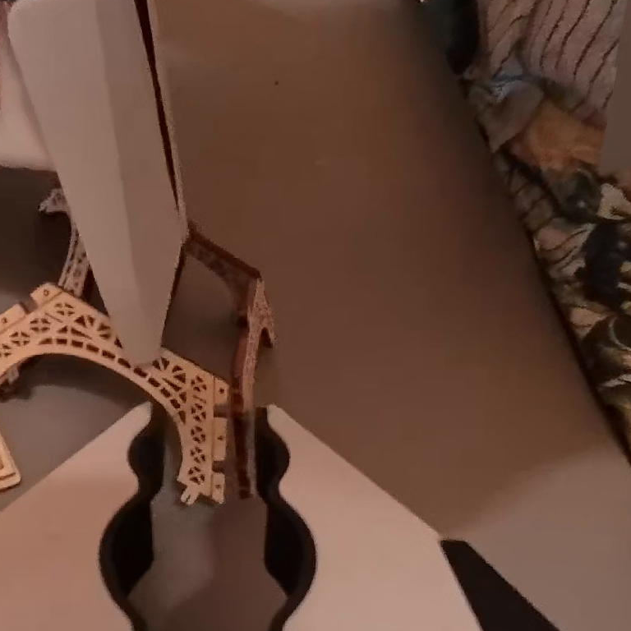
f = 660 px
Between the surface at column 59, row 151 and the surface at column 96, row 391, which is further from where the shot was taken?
surface at column 96, row 391
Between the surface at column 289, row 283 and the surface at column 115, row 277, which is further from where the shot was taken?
surface at column 289, row 283
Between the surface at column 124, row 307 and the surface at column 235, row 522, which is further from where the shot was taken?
surface at column 235, row 522
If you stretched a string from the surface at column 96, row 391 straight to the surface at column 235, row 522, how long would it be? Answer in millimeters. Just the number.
49
